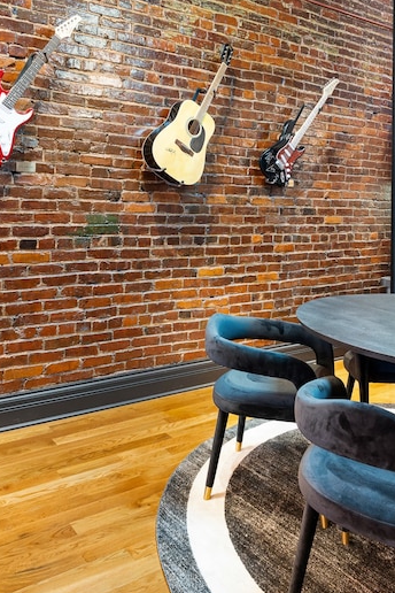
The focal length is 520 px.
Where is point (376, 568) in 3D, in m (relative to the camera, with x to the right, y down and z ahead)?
(0.62, 0.92, 1.92)

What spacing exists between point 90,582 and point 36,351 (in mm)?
1496

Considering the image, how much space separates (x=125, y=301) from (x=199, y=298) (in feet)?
1.86

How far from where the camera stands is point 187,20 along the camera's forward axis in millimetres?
3346

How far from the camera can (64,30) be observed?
2.78 m

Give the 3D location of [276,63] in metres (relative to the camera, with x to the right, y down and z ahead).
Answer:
(0.60, -1.77, 3.79)

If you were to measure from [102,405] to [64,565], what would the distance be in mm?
1393

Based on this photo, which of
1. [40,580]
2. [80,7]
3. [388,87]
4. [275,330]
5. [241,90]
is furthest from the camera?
[388,87]

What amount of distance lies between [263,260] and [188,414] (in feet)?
4.36

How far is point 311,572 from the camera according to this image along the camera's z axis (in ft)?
6.22

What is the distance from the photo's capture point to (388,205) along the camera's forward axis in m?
4.66

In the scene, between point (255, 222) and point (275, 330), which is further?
point (255, 222)

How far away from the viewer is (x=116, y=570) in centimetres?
192

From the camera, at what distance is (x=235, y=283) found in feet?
12.7

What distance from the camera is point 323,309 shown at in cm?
230

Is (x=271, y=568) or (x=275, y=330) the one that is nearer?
(x=271, y=568)

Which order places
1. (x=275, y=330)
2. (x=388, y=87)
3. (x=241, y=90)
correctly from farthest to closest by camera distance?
1. (x=388, y=87)
2. (x=241, y=90)
3. (x=275, y=330)

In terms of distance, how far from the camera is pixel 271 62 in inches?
148

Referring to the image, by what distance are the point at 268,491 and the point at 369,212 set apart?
2.95 metres

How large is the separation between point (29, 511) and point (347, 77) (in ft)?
12.7

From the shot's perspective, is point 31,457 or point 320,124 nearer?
point 31,457

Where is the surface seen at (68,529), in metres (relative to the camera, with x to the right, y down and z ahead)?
(-0.50, 0.89, 2.16)

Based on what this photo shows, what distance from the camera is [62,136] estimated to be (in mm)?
3003
